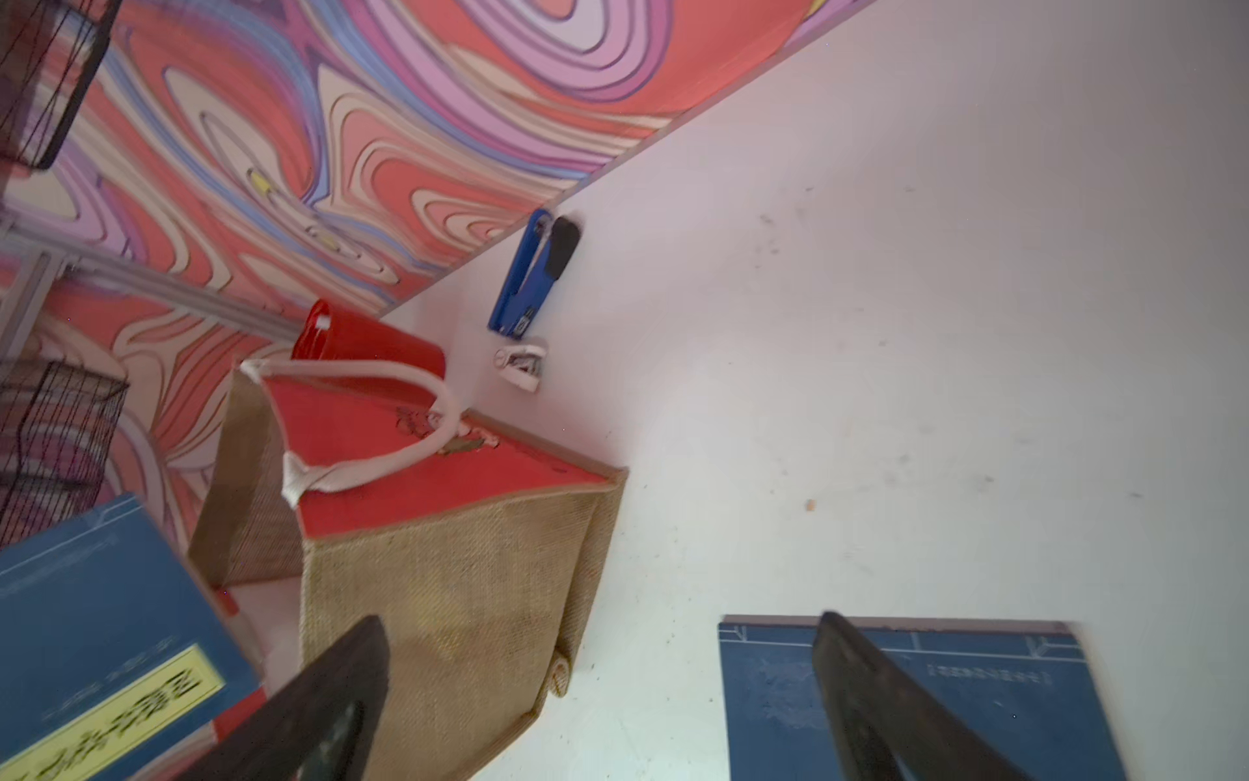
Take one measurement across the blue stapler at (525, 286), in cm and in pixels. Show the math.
Real span ≈ 14.6 cm
Edges: (502, 334), (560, 217)
Span in pixels = √((560 - 502)² + (334 - 217)²) = 131 px
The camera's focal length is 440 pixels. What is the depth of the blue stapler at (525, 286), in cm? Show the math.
Depth = focal length × real span / span in pixels = 440 × 14.6 / 131 = 49.0 cm
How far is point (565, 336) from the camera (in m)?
0.498
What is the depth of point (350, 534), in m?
0.233
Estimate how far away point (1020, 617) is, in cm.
23.6
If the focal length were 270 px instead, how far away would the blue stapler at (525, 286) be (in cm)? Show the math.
Depth = focal length × real span / span in pixels = 270 × 14.6 / 131 = 30.1 cm
